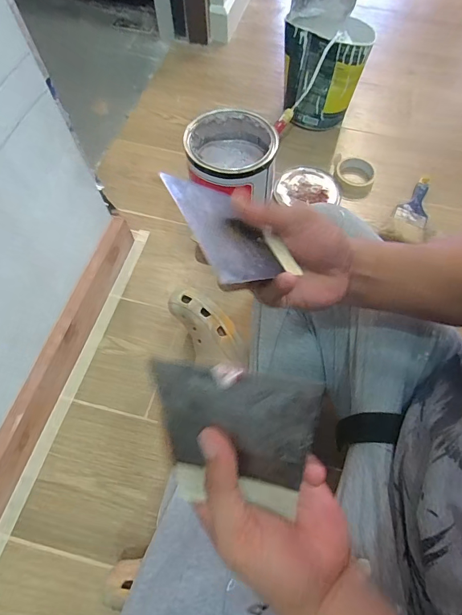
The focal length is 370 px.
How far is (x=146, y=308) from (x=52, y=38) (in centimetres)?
92.5

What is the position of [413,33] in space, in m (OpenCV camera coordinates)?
(0.563, -0.845, 1.088)

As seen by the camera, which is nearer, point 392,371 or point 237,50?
point 392,371

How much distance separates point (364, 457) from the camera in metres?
0.38

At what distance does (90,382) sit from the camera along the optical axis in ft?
2.15

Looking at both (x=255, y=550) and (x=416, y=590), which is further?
(x=416, y=590)

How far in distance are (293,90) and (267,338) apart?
0.67 metres

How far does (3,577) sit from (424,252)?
2.263 ft

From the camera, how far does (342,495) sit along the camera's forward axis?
374 mm

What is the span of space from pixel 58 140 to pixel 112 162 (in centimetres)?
37.6

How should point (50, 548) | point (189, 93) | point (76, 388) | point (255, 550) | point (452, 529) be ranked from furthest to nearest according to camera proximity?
1. point (189, 93)
2. point (76, 388)
3. point (50, 548)
4. point (452, 529)
5. point (255, 550)

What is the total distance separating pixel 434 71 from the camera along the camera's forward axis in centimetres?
105.7

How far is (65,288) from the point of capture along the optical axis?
619mm

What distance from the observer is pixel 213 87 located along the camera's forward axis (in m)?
1.01

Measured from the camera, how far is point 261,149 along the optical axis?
0.72 metres

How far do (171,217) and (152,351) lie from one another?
12.21 inches

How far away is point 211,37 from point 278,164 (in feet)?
1.85

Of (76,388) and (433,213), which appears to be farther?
(433,213)

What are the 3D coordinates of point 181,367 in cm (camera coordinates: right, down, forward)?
(-3.1, 3.7, 23.3)

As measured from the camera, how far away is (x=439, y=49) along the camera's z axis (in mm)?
1079

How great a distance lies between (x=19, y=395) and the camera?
56.1 cm

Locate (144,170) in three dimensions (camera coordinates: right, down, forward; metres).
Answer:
(-0.201, -0.323, 0.872)

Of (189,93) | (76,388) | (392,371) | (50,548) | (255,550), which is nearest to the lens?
(255,550)
